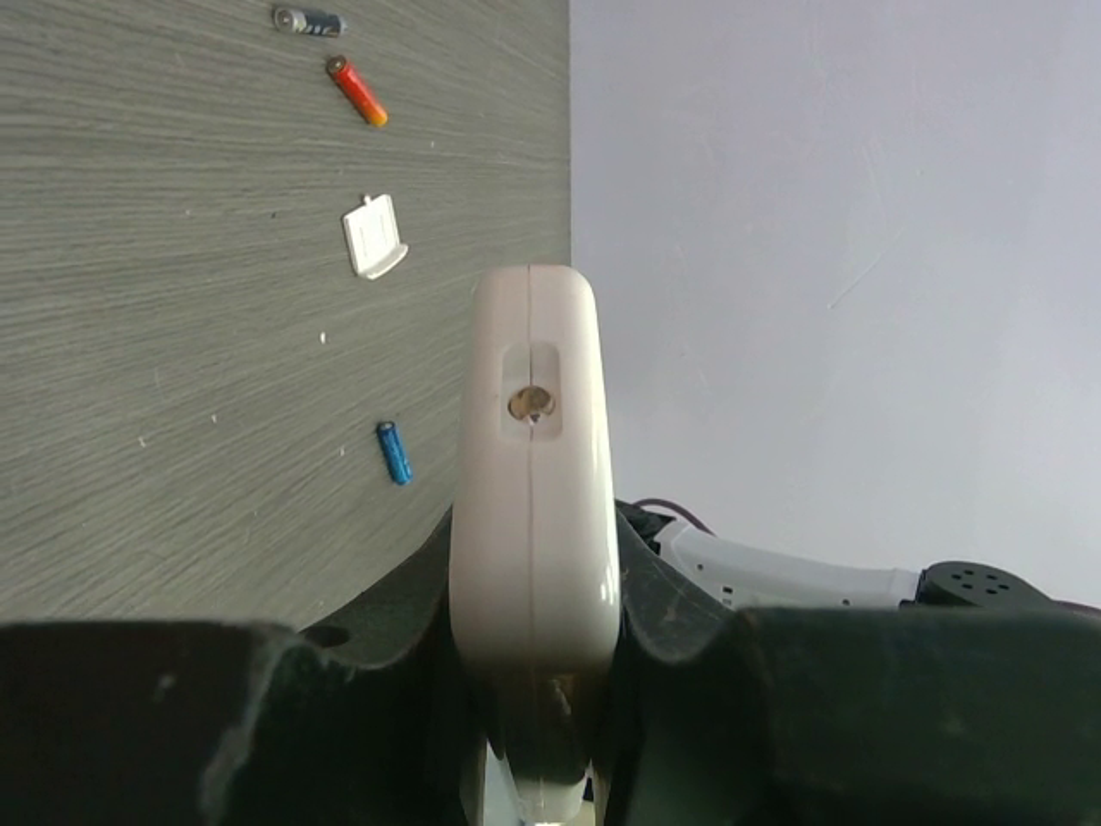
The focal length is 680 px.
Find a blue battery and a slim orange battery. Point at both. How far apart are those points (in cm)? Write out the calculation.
Blue battery: pixel (387, 434), depth ≈ 39.0 cm
Slim orange battery: pixel (341, 73), depth ≈ 32.2 cm
Difference across the image ≈ 17.6 cm
Depth difference = 39.0 - 32.2 = 6.8 cm
Straight-line distance = √(difference across the image² + depth difference²) = √(17.6² + 6.8²) = 18.9 cm
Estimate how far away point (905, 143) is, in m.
0.726
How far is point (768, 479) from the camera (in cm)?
87.3
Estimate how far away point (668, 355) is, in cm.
85.6
